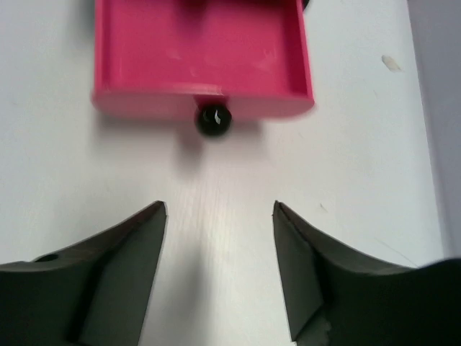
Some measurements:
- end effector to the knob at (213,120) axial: 10 centimeters.
